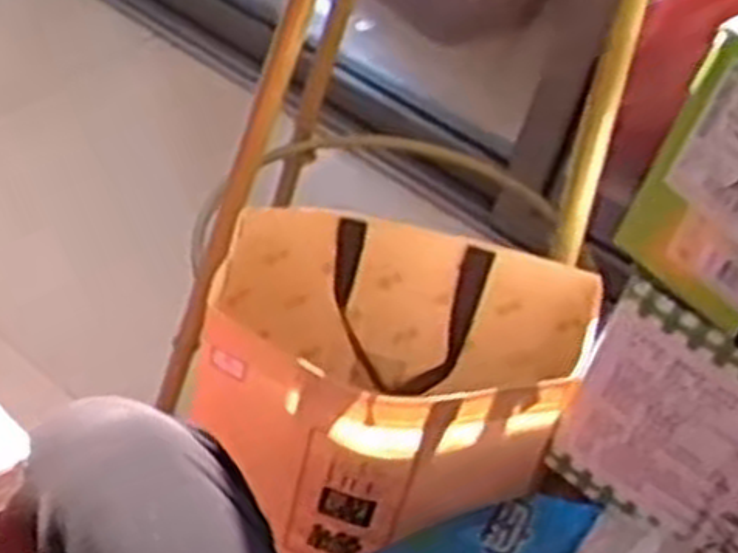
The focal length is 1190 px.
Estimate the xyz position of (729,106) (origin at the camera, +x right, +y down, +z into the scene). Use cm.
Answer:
(19.5, -9.2, 71.4)

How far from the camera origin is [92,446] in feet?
1.98

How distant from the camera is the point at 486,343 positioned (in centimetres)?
101.1

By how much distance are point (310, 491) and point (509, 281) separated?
22.9 centimetres

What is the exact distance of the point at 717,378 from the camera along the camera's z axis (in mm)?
780

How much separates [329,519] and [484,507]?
0.12 metres

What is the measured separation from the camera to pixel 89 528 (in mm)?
583

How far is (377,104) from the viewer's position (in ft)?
5.18

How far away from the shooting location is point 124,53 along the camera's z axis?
5.193 ft

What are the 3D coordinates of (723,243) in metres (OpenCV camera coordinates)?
(0.203, -0.017, 0.747)

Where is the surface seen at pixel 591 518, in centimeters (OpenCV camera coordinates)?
(15.6, 17.7, 88.6)

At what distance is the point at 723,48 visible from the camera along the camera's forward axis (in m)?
0.72

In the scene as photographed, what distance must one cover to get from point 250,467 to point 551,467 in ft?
0.77

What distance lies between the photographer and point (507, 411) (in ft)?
2.90

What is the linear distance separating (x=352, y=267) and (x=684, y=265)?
0.932 feet

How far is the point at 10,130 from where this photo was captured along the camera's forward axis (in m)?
1.55
